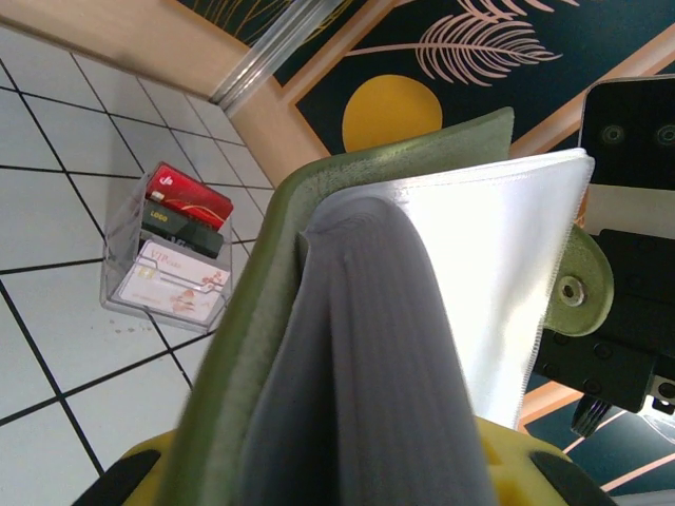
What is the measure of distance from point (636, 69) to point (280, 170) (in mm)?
593

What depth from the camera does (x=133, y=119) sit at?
0.535 m

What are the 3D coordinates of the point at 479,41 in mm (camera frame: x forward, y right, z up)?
(668, 232, 345)

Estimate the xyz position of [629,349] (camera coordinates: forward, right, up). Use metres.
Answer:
(0.161, 0.115, -0.037)

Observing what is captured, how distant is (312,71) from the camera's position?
77.4 centimetres

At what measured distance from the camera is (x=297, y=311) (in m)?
0.068

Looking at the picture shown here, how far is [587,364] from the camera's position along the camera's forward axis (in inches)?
6.70

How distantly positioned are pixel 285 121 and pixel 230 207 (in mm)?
423

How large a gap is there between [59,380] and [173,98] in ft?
1.663

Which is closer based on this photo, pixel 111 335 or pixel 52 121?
pixel 111 335

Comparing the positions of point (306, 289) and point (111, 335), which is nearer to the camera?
point (306, 289)

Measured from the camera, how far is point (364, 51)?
0.736m

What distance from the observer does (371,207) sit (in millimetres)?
85

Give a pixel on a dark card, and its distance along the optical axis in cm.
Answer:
(185, 235), 39.5 cm

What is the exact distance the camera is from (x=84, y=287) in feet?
1.111

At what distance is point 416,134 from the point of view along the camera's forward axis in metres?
0.721

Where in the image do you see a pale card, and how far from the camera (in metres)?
[174,286], 0.376 metres

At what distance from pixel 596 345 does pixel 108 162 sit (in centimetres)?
47.1

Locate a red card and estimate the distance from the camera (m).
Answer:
(188, 194), 0.403 m

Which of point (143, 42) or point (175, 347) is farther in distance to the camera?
point (143, 42)
